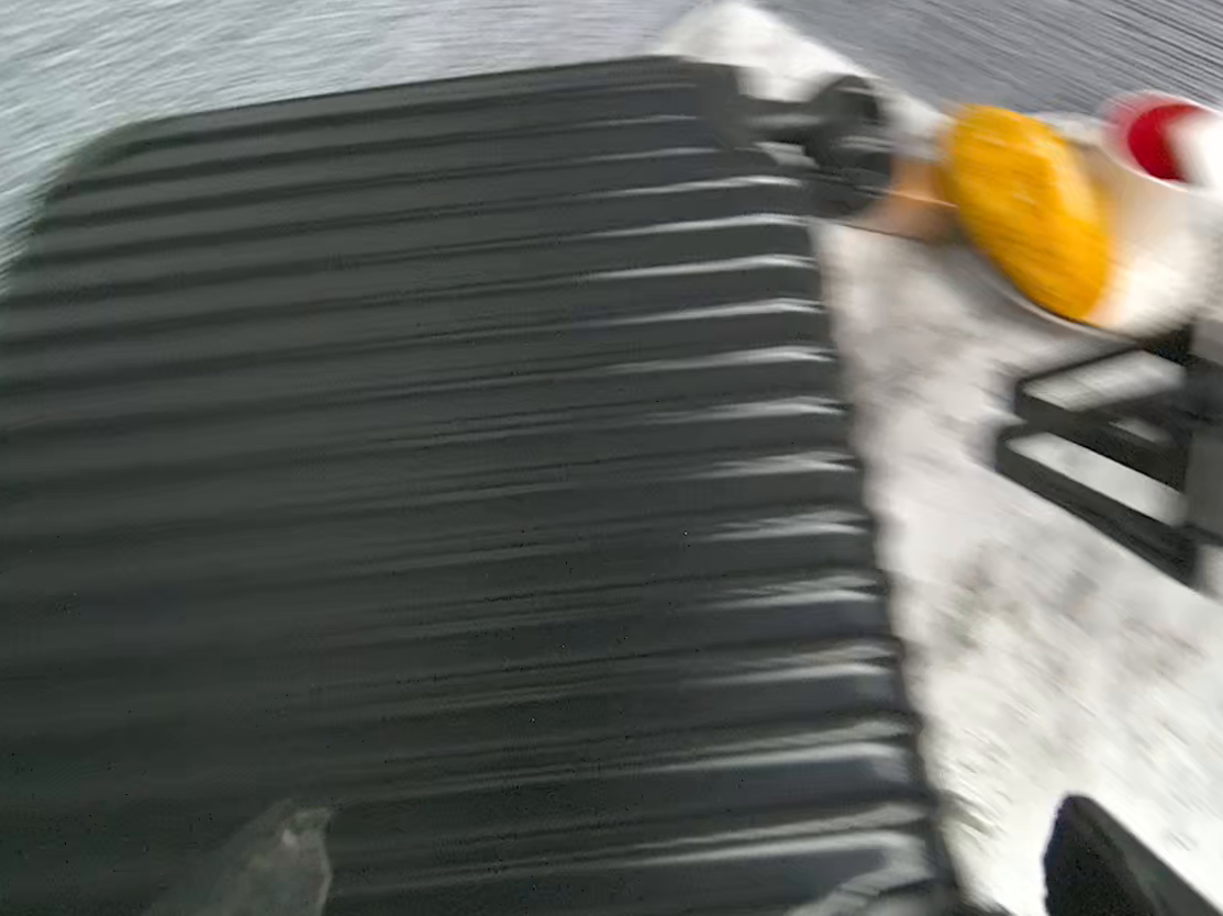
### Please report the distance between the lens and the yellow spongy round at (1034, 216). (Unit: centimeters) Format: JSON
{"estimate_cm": 46.7}

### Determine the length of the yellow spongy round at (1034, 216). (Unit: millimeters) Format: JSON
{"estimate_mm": 134}

